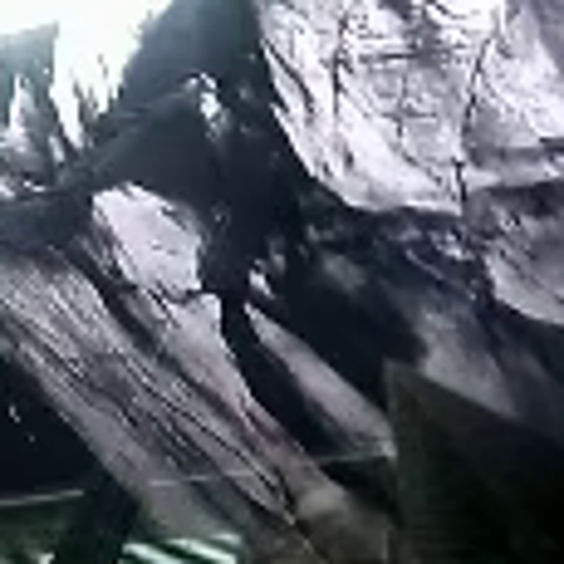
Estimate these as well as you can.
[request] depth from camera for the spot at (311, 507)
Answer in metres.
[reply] It's roughly 0.329 metres from the lens.
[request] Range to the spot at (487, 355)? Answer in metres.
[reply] Maybe 0.293 metres.
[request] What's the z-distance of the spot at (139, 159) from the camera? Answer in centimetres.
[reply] Looks like 28.0 centimetres.
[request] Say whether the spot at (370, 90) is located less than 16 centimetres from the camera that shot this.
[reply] Nope.
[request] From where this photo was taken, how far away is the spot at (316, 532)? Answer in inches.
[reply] The depth is 13.1 inches.
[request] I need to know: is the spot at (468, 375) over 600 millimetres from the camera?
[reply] Nope.
